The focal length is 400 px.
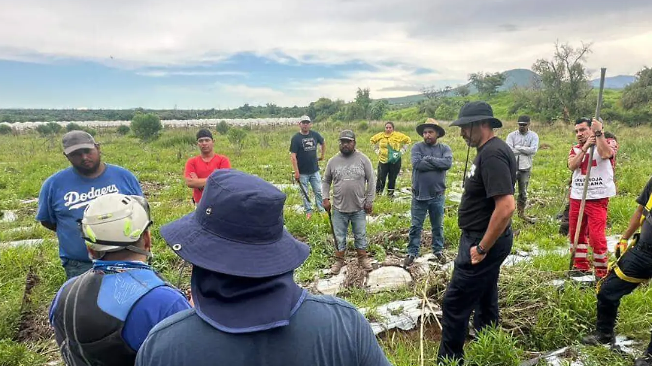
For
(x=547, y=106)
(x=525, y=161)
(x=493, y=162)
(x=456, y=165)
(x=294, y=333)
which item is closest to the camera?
(x=294, y=333)

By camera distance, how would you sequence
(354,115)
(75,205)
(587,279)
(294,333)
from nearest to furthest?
(294,333) < (75,205) < (587,279) < (354,115)

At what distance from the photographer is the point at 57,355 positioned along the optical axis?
3.51 m

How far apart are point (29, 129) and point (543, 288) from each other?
4975 centimetres

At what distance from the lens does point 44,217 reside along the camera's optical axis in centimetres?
339

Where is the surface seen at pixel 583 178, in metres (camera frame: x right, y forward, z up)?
(2.98, 4.36, 0.05)

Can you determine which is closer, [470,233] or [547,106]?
[470,233]

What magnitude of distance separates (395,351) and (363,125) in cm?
2551

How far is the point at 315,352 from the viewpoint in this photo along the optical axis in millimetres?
1011

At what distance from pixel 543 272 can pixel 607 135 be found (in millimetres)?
1992

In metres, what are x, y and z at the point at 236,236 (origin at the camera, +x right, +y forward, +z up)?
(-0.23, 1.07, -0.14)

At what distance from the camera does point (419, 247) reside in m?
5.28

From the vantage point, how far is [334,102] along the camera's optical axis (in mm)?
61457

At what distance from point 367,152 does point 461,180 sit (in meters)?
6.16

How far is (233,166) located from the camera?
13166 millimetres

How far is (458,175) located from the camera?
10276mm

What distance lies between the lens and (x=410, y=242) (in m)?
5.05

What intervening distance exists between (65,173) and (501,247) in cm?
346

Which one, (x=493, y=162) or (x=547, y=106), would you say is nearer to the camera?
(x=493, y=162)

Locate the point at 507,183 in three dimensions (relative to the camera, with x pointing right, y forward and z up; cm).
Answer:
(121, 255, 0)

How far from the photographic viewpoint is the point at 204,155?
5.41m

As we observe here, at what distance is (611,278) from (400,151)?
193 inches

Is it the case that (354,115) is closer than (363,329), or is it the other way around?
(363,329)
